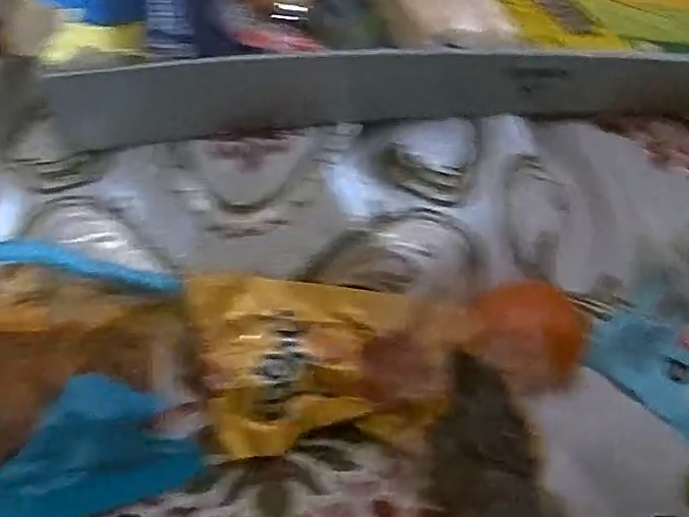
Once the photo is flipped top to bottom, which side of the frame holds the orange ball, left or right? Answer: right
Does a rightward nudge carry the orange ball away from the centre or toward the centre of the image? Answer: away from the centre
